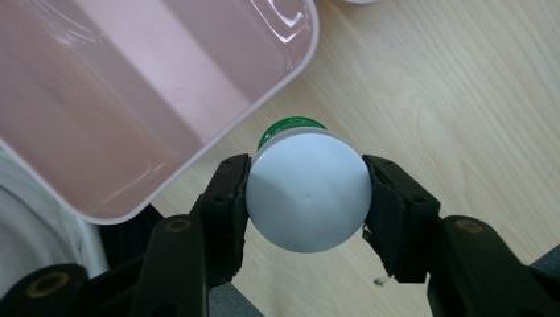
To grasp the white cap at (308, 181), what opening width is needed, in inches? 1.5
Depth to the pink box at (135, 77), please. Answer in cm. 25.3
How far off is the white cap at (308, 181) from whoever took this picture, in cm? 8.8
